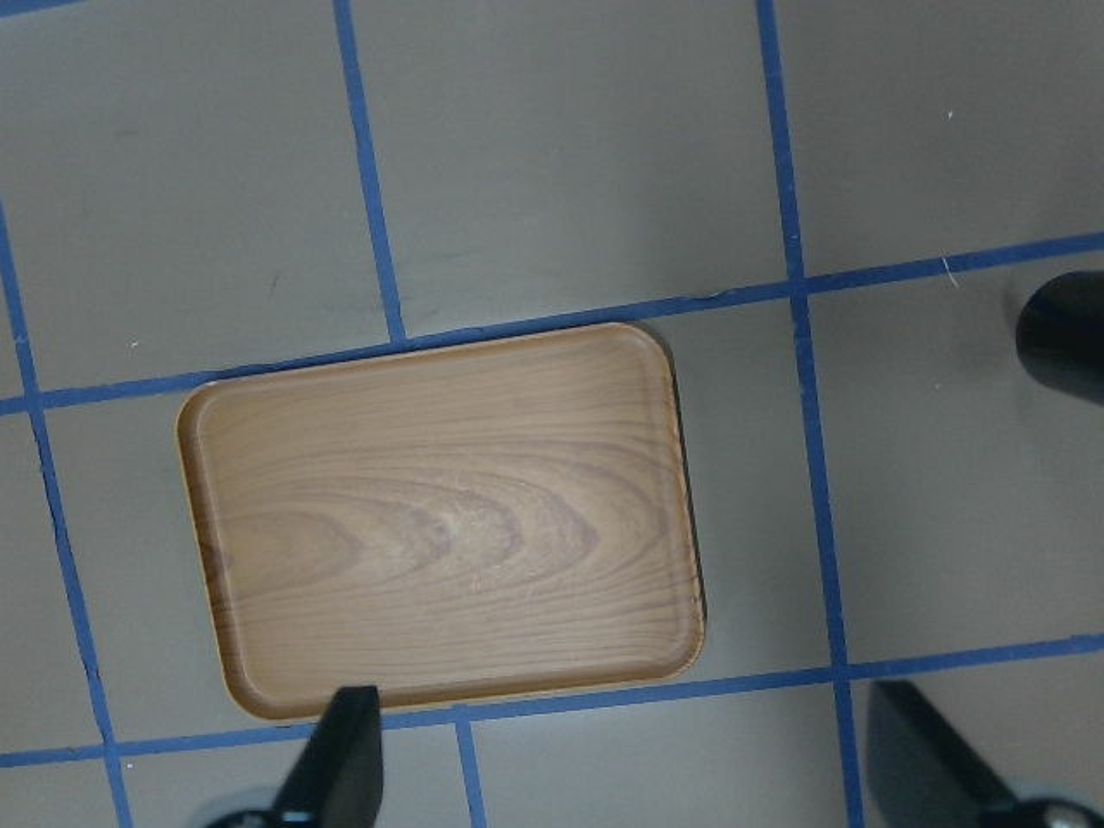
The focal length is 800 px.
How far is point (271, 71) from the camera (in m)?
0.477
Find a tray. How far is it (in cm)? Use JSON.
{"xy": [451, 525], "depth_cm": 50.1}
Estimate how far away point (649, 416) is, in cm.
48.3
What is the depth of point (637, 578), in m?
0.497
